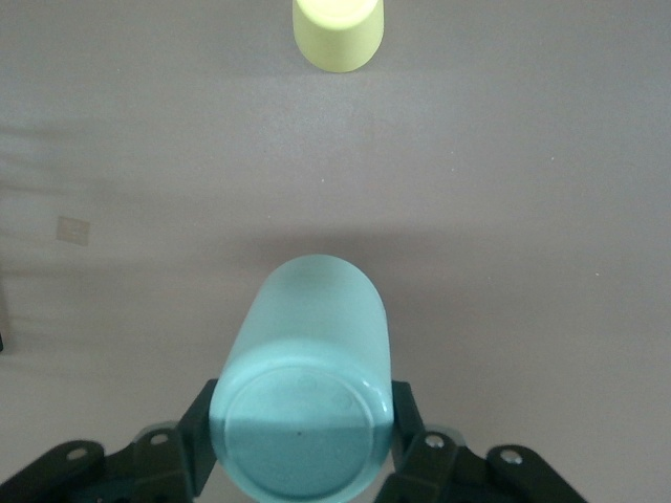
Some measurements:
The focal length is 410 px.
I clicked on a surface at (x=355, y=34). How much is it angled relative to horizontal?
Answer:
83°
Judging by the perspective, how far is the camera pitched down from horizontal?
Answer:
79°
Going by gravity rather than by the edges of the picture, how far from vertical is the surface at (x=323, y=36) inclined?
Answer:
5°
